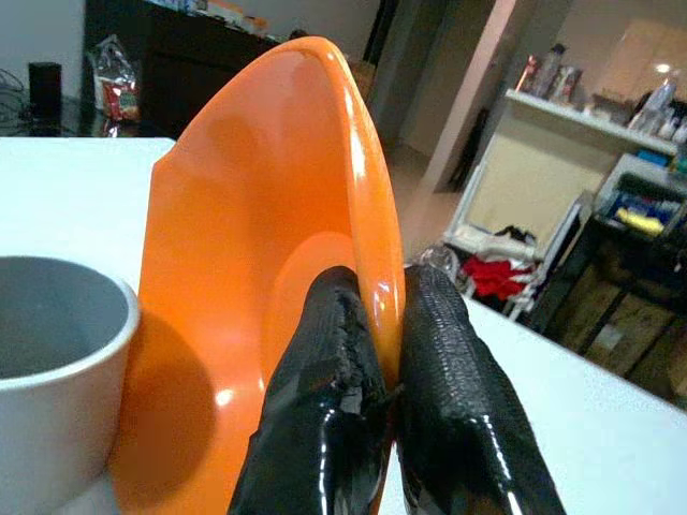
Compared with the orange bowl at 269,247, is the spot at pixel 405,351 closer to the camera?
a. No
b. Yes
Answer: b.
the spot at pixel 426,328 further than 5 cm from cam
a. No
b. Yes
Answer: b.
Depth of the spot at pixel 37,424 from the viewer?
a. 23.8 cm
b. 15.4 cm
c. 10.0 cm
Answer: b.
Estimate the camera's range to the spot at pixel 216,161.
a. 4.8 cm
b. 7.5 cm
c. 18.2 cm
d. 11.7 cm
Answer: c.
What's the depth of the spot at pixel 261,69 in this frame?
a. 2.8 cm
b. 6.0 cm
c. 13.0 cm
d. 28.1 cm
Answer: c.
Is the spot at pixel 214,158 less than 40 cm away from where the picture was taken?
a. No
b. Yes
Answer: b.
